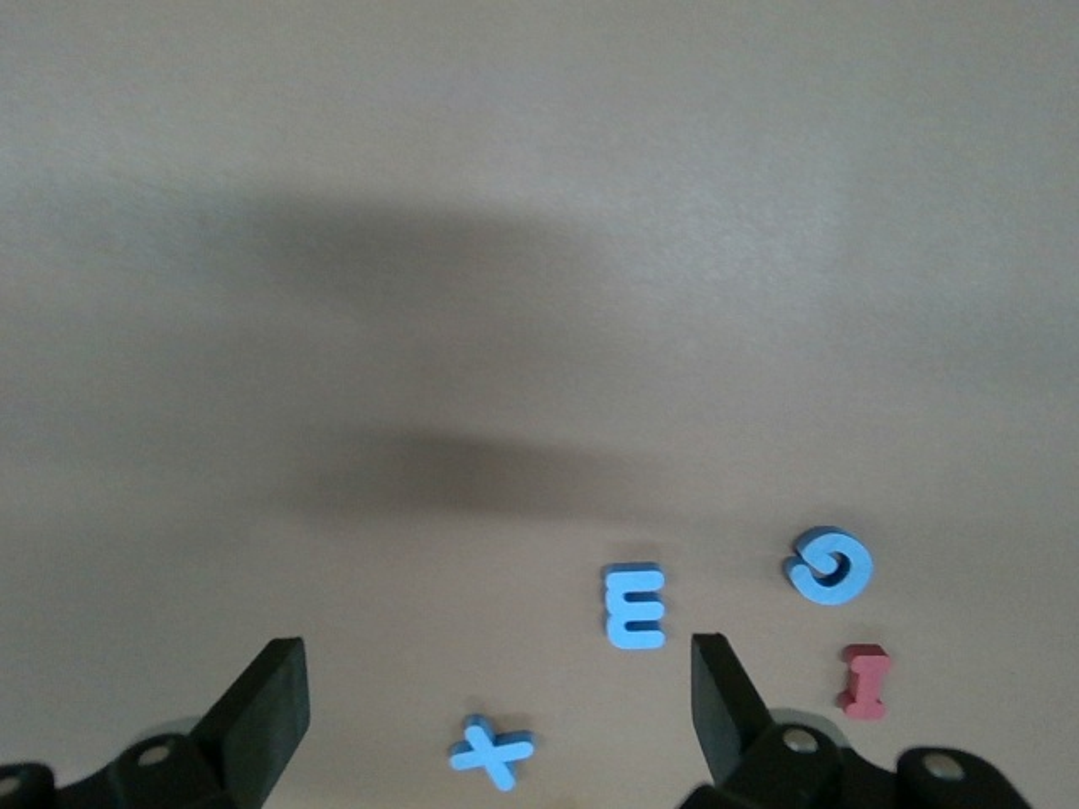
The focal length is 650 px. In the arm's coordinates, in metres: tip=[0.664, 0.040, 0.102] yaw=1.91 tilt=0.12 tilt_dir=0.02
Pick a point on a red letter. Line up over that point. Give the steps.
Red letter: at (864, 683)
Spot straight below the gripper: (523, 495)
Offset right in the picture ≈ 0.145 m
Offset up in the picture ≈ -0.085 m
Picture right, in the arm's axes = (cos(yaw), sin(yaw)) = (cos(1.91), sin(1.91)) = (-0.333, 0.943)
Picture up, in the arm's axes = (-sin(yaw), cos(yaw)) = (-0.943, -0.333)
Move = offset right × picture right + offset up × picture up = 0.145 × (-0.333, 0.943) + (-0.085) × (-0.943, -0.333) = (0.032, 0.165) m
Goal = tip + move = (0.664, 0.040) + (0.032, 0.165) = (0.696, 0.205) m
Distance to move = √(0.032² + 0.165²) = 0.168 m
Lined up to begin with (within 0.02 m)? 0.168 ≥ 0.02, so no
